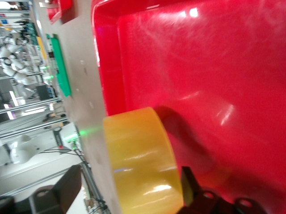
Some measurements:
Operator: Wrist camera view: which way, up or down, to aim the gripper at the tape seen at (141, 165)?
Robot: up
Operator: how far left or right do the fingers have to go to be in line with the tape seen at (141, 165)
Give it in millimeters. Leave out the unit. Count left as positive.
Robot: -8
